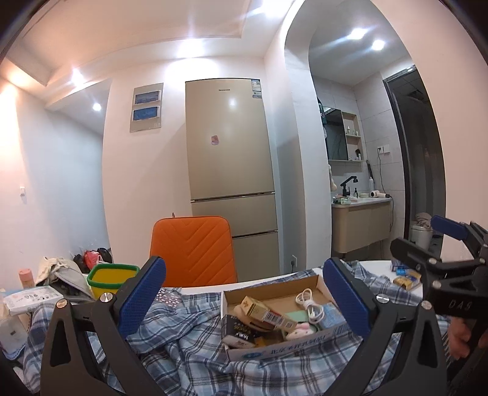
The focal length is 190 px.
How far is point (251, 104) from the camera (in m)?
1.12
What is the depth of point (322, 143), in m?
1.30
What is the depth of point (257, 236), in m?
1.16
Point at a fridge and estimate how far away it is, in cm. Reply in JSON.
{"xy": [227, 140], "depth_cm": 109.9}
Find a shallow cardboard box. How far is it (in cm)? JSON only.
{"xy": [278, 296], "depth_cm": 39.8}
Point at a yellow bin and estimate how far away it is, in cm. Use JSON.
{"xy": [104, 278], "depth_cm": 35.8}
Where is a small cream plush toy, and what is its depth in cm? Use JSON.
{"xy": [304, 329], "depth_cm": 24.4}
